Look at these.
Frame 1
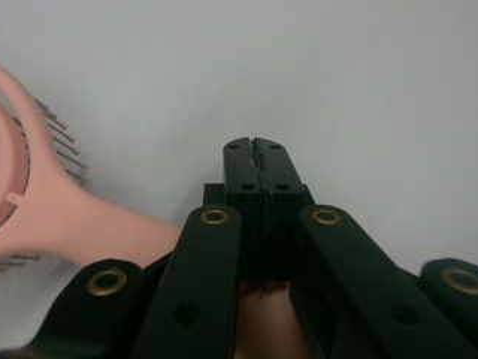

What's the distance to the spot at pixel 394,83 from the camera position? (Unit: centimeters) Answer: 14.0 cm
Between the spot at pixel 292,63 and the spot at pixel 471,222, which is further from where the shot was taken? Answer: The spot at pixel 292,63
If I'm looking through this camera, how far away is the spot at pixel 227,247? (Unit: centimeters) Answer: 6.5 cm
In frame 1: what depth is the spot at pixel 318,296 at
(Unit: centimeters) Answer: 7.2 cm
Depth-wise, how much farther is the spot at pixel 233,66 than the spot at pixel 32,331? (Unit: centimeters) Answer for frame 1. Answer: 3.8 cm
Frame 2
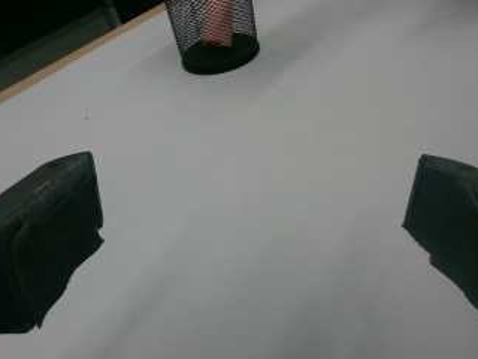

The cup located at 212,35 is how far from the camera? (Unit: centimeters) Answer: 30.2 cm
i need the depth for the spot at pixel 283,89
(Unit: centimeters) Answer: 27.5 cm
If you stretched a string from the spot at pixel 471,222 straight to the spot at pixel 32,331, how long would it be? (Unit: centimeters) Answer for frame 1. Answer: 15.9 cm
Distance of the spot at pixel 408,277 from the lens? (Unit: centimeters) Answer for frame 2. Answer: 14.6 cm
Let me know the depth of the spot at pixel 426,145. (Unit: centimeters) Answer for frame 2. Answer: 20.1 cm
